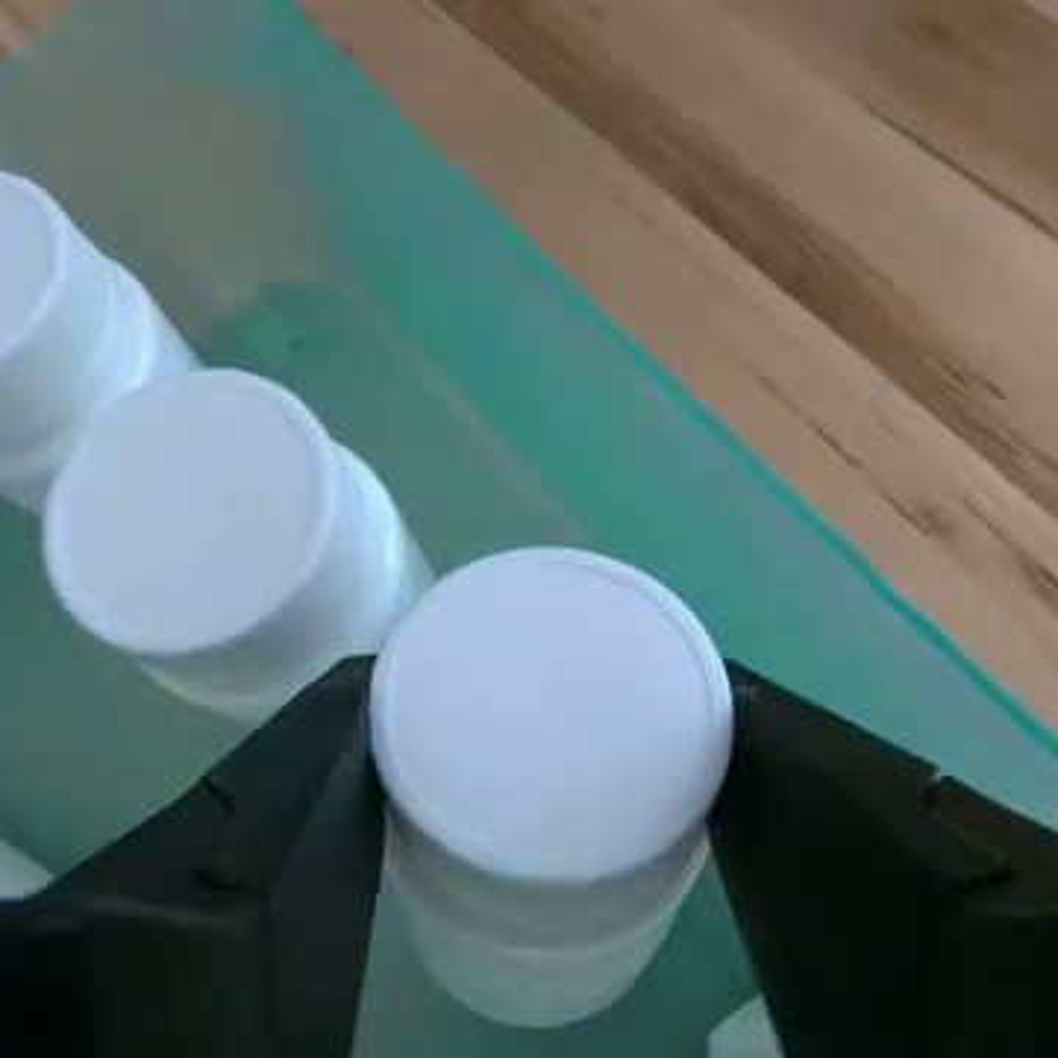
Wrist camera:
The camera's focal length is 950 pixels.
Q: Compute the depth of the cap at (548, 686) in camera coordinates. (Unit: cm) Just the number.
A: 9.3
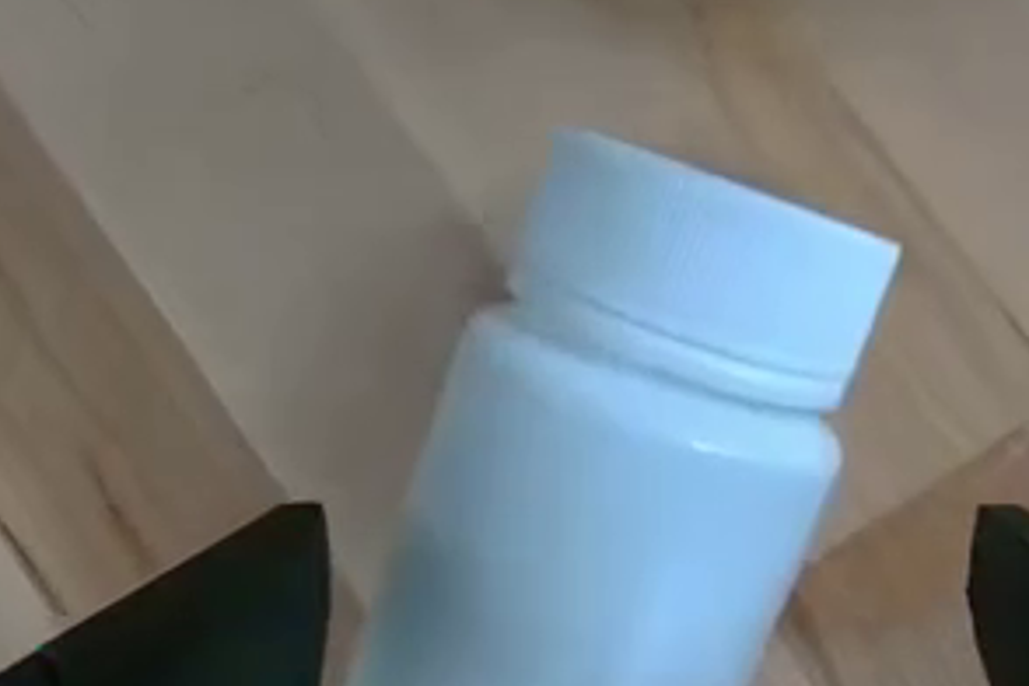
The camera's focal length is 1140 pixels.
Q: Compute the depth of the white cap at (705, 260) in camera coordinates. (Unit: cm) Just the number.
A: 9.5
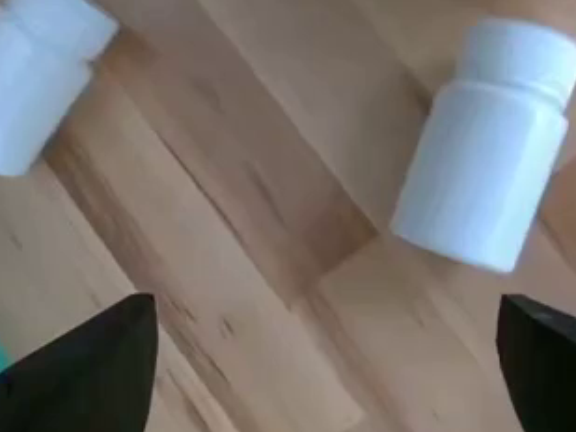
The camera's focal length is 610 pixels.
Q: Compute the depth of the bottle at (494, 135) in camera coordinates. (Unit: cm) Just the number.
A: 17.4
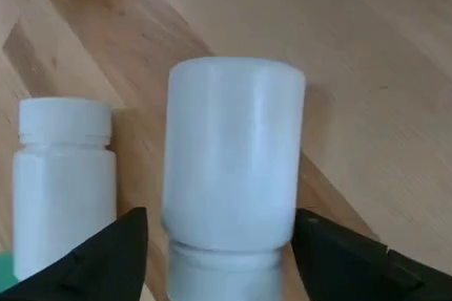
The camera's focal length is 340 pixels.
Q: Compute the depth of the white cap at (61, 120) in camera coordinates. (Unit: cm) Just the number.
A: 12.4
